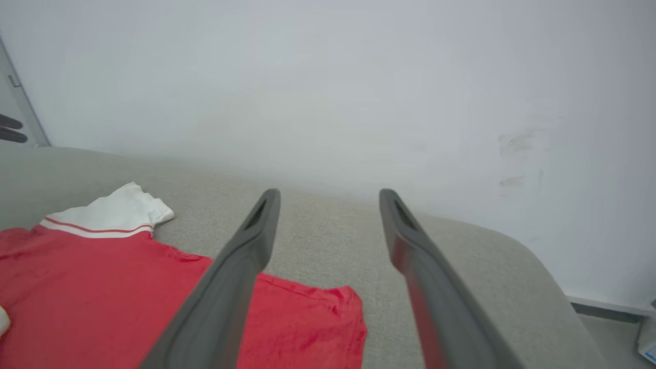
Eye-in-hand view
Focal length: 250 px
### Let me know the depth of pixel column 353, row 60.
49.8 cm.

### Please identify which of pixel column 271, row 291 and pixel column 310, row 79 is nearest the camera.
Pixel column 271, row 291.

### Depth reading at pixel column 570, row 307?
30.3 cm.

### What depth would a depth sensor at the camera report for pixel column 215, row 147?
67.6 cm.

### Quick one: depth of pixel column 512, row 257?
37.3 cm.

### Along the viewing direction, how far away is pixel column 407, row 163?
57.6 cm.

